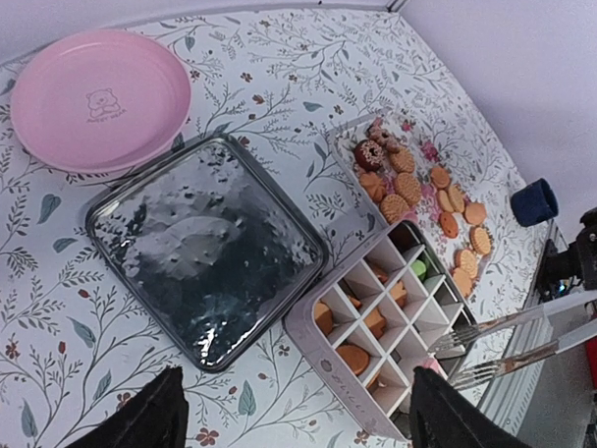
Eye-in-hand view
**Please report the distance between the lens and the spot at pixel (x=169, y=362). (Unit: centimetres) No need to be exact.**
25 cm.

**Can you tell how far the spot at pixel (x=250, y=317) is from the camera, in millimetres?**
299 mm.

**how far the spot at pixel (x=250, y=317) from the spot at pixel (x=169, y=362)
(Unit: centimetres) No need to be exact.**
9 cm.

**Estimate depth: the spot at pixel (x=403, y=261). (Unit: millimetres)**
350 mm.

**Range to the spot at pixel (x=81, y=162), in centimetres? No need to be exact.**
27 cm.

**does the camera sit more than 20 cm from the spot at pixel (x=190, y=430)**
Yes.

